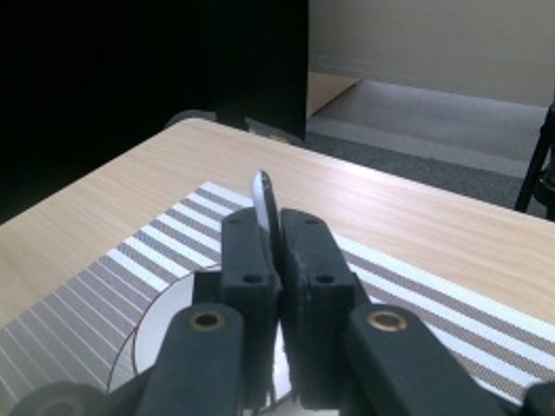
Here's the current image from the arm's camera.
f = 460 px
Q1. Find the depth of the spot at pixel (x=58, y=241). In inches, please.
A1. approx. 18.8 inches

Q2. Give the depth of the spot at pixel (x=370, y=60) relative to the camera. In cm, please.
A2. approx. 168.7 centimeters

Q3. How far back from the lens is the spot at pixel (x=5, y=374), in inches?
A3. approx. 13.5 inches

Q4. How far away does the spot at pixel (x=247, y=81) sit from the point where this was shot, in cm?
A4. approx. 165.6 centimeters

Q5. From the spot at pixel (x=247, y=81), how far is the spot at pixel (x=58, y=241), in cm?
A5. approx. 128.4 centimeters

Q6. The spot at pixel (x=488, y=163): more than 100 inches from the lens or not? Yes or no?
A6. no

